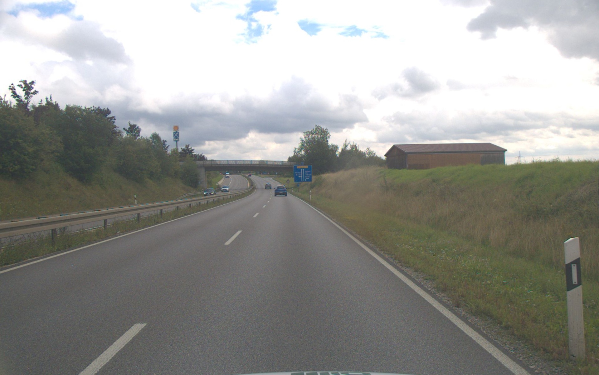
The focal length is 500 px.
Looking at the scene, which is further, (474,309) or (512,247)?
(512,247)

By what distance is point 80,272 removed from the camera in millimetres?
9158

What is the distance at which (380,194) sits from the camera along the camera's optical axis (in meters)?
37.6

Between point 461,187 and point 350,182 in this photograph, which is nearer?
point 461,187

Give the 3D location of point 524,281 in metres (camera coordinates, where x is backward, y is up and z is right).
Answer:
(-9.04, -1.66, 3.96)

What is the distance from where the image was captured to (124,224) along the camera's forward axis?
19091 mm

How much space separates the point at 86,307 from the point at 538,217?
494 inches

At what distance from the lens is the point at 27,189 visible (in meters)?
42.2

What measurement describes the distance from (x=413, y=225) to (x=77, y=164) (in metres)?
45.9

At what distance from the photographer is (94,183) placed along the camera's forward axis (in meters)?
57.8

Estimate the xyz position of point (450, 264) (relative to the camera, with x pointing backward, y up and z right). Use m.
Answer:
(-10.27, -1.55, 2.99)

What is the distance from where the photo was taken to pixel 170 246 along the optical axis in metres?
13.0

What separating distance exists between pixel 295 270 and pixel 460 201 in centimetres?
1372

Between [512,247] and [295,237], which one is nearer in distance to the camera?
[512,247]

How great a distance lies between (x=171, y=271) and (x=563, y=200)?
36.3ft

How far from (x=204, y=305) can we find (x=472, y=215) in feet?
45.3

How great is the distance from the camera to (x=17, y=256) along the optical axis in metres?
10.6

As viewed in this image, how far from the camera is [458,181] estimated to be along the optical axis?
24552 mm

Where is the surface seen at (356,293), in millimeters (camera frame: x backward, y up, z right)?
(-7288, -1507, 755)

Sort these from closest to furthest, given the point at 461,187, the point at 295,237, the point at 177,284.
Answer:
the point at 177,284, the point at 295,237, the point at 461,187

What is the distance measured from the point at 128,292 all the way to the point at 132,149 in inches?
2860

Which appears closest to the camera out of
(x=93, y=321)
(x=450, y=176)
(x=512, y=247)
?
(x=93, y=321)

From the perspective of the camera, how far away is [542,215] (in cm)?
1438
